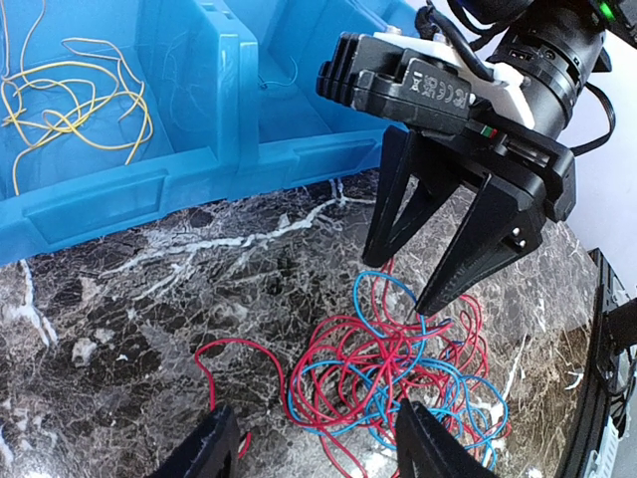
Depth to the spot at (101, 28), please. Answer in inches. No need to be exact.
9
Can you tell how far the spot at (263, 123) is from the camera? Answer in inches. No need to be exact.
11
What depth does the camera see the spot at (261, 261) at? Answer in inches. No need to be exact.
9
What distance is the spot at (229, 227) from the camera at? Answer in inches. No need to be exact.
9
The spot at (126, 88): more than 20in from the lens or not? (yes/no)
No.
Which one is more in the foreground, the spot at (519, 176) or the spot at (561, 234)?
spot at (519, 176)
